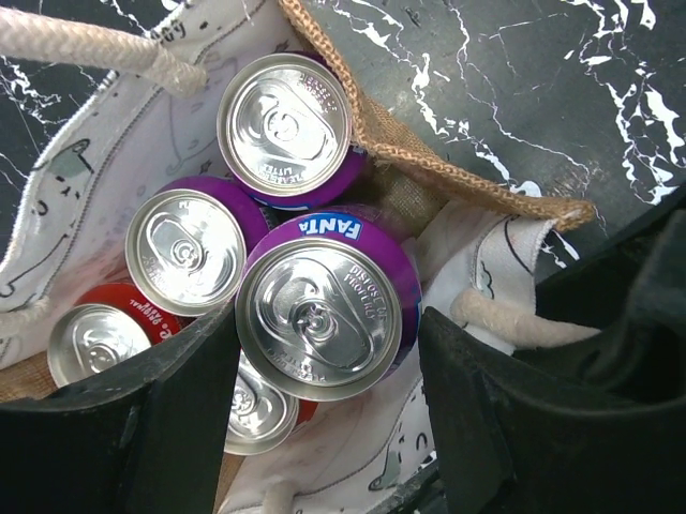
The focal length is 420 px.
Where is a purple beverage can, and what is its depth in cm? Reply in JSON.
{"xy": [329, 295], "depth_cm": 12.8}
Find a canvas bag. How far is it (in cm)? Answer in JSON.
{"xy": [65, 246], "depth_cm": 15.9}
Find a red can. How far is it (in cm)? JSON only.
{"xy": [120, 295], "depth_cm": 19.1}
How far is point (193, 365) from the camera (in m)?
0.10
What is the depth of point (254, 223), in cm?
17.8
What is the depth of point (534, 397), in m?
0.07
